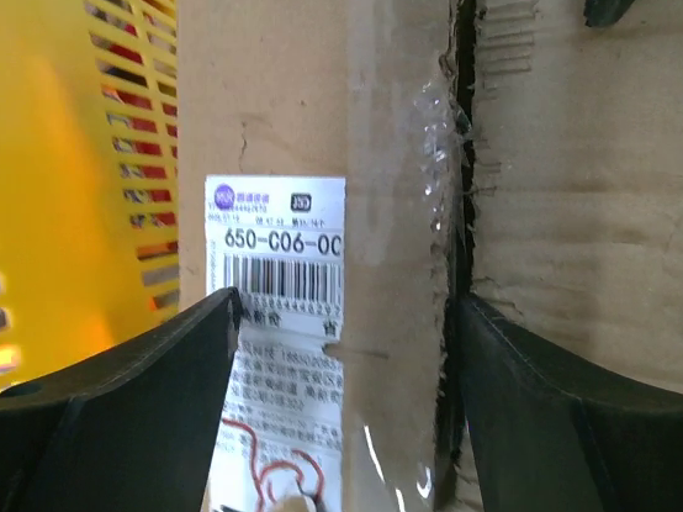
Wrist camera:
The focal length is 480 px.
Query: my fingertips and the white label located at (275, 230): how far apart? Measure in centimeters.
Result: 3.1 cm
